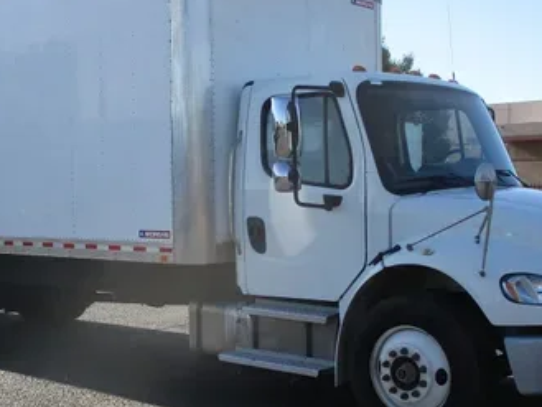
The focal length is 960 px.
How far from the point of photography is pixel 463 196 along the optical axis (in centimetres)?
649

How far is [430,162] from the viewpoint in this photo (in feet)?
22.9

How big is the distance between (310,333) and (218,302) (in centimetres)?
94

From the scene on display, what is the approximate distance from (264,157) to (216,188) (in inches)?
20.0

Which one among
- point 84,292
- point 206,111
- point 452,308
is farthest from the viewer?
point 84,292

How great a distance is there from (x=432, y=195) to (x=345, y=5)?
9.29 feet

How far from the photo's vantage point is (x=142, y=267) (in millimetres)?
8403

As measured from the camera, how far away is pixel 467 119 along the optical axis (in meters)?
7.46

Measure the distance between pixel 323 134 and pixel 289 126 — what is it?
30 centimetres

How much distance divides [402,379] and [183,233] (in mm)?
2162

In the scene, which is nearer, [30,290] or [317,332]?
[317,332]

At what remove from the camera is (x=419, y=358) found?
622 centimetres

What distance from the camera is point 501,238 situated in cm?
604

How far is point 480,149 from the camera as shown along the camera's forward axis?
24.1 feet

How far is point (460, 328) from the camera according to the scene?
6.04m

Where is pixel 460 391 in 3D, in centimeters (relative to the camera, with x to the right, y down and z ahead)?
(117, 117, 600)

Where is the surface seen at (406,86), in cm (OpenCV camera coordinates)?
(100, -87, 726)

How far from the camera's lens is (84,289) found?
29.6 feet

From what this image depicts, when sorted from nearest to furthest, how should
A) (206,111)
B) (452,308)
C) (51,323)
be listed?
(452,308) < (206,111) < (51,323)

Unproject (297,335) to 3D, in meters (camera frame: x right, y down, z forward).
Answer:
(0.19, 0.98, 7.13)

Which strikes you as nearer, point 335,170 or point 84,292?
point 335,170

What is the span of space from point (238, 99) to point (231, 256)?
4.13 ft

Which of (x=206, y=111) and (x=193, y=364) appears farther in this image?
(x=193, y=364)
